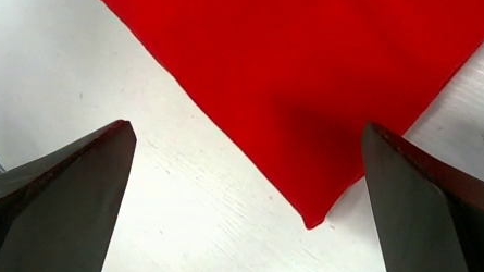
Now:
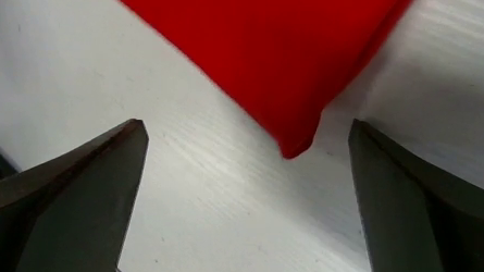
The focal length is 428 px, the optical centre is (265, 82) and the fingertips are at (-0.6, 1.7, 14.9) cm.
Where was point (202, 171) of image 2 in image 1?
[229, 229]
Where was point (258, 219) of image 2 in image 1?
[271, 269]
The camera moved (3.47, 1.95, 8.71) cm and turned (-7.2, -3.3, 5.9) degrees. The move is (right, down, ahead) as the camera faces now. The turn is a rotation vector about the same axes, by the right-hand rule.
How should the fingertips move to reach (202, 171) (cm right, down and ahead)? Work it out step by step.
Same point in image 1: (229, 229)
Lens distortion: small
Without the rotation = (229, 229) rotated by (7.2, 3.3, -5.9) degrees = (267, 172)
Disparity in x = 267 - 202 = 65 px
Pixels from centre = 267 - 265 = 2 px
Depth = (focal length × move right - pixels from centre × move ahead) / disparity = (428 × 3.47 - 2 × 8.71) / 65 = (1485.16 - 17.42) / 65 = 1467.74 / 65 = 22.6 cm
Right of the camera = (x - centre x) × depth / focal length = (202 - 265) × 22.6 / 428 = -3.3 cm
Down from the camera = (y - centre y) × depth / focal length = (171 - 82) × 22.6 / 428 = 4.7 cm
From the fingertips = (right, down, depth) - fingertips = (-3.3, 4.7, 22.6) - (-0.6, 1.7, 14.9) = (-2.7, 3.0, 7.7) cm
Between the fingers? no
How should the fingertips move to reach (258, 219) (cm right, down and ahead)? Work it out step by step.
Same point in image 1: (271, 269)
Lens distortion: small
Without the rotation = (271, 269) rotated by (7.2, 3.3, -5.9) degrees = (311, 206)
Disparity in x = 311 - 258 = 53 px
Pixels from centre = 311 - 265 = 46 px
Depth = (focal length × move right - pixels from centre × move ahead) / disparity = (428 × 3.47 - 46 × 8.71) / 53 = (1485.16 - 400.66) / 53 = 1084.5 / 53 = 20.5 cm
Right of the camera = (x - centre x) × depth / focal length = (258 - 265) × 20.5 / 428 = -0.3 cm
Down from the camera = (y - centre y) × depth / focal length = (219 - 82) × 20.5 / 428 = 6.6 cm
From the fingertips = (right, down, depth) - fingertips = (-0.3, 6.6, 20.5) - (-0.6, 1.7, 14.9) = (0.3, 4.9, 5.6) cm
Between the fingers? no
